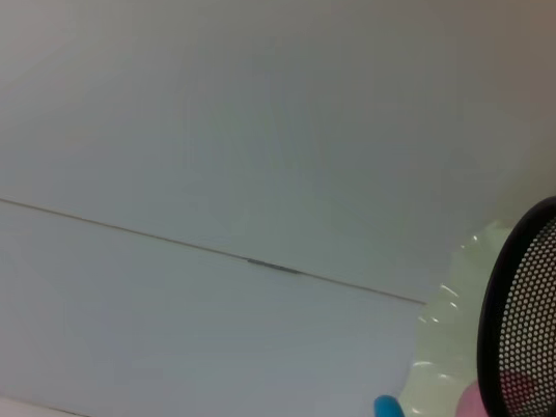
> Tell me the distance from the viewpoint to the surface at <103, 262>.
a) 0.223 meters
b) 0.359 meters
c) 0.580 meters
c
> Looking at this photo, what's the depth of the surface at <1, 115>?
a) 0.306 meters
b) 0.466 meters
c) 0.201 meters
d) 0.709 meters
b
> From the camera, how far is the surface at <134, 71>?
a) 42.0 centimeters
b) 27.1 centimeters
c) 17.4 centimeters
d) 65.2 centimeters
a
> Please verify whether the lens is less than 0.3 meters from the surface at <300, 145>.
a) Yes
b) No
b
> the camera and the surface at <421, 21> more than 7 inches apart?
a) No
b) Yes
b
